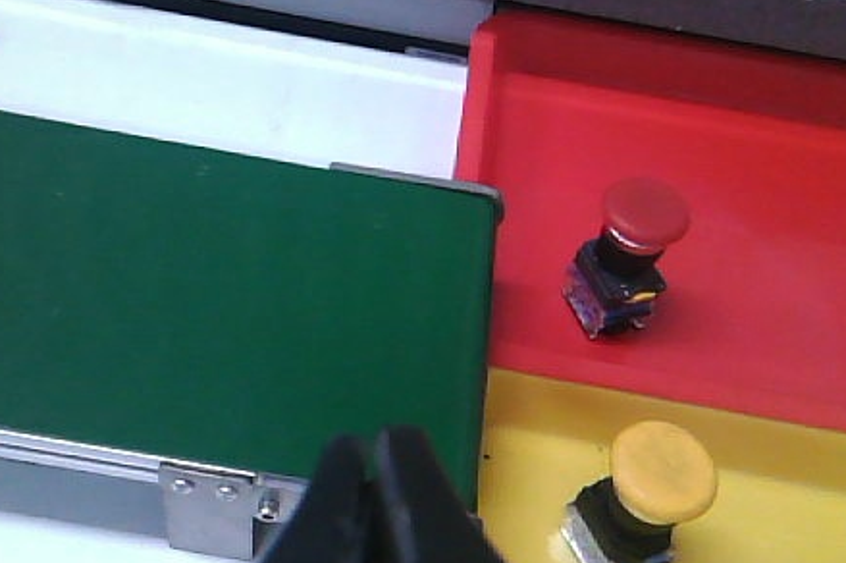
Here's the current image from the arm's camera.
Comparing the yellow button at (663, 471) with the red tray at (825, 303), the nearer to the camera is the yellow button.
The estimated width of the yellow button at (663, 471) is 3.6 cm.
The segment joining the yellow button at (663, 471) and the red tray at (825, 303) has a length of 20.7 cm.
